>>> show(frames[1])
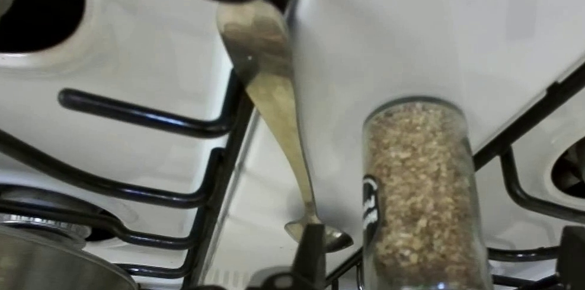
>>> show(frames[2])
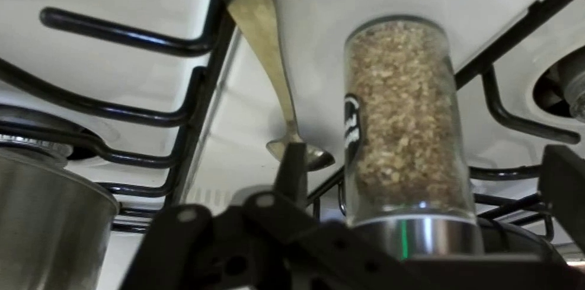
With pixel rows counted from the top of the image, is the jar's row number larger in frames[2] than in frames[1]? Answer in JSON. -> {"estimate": "no"}
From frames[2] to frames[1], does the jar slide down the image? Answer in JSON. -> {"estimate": "yes"}
